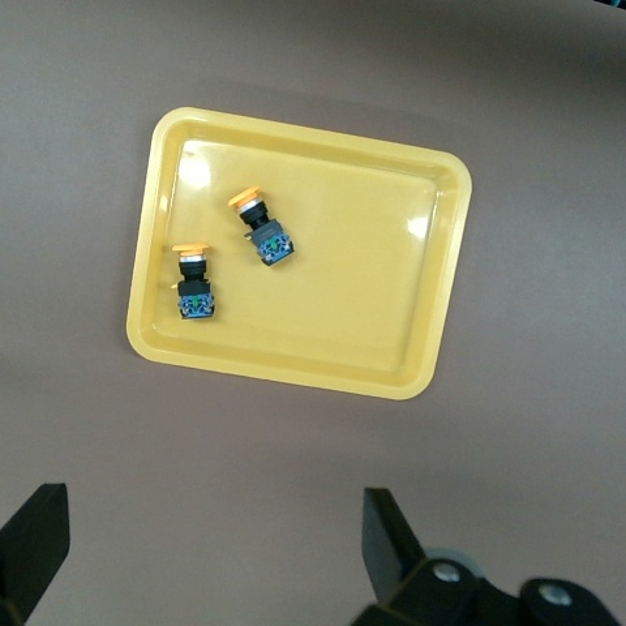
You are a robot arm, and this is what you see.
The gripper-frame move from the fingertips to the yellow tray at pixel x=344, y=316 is 11.6 cm right, 1.2 cm up and 40.2 cm forward.
